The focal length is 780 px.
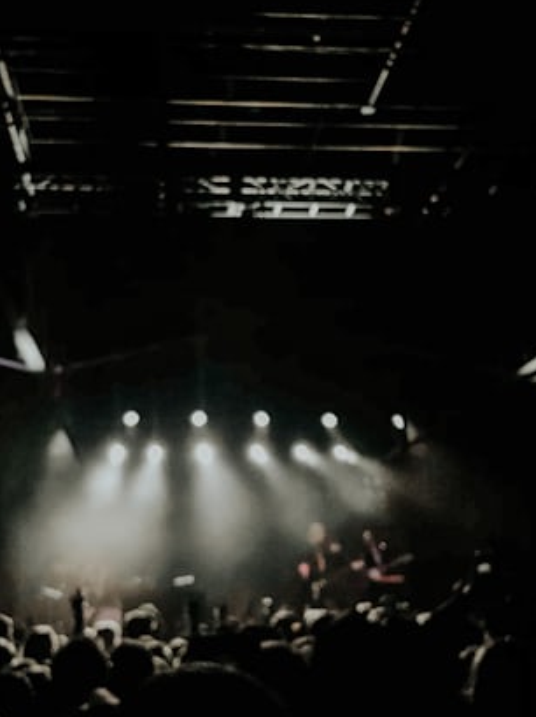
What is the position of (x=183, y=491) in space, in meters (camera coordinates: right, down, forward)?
(-1.86, 2.88, 17.23)

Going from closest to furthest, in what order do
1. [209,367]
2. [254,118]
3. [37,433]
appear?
[254,118], [37,433], [209,367]

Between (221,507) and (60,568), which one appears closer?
(60,568)

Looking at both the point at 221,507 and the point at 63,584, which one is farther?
the point at 221,507

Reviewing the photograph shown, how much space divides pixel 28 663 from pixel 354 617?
3.51 m

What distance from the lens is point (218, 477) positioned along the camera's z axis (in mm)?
17435

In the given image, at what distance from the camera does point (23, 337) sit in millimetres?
8941

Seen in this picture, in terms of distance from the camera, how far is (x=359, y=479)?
56.0 feet

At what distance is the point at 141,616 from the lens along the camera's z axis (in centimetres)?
809

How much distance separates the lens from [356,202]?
7665 millimetres

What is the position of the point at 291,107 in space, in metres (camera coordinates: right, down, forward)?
(0.19, -2.00, 6.07)

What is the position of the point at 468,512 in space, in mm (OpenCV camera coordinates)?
(3497, 2668, 14065)

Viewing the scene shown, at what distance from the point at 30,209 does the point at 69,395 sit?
7.51 metres

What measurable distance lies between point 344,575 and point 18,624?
20.0 ft

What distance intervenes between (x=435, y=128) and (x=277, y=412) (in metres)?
10.9

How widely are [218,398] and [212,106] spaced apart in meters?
11.0

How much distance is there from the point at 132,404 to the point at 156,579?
3.61m

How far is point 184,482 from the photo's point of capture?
679 inches

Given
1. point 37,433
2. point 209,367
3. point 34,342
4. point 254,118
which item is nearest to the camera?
point 254,118

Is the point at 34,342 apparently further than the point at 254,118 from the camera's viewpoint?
Yes

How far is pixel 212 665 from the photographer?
139 cm

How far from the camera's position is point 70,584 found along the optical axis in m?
14.6

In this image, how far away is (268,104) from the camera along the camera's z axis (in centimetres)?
588
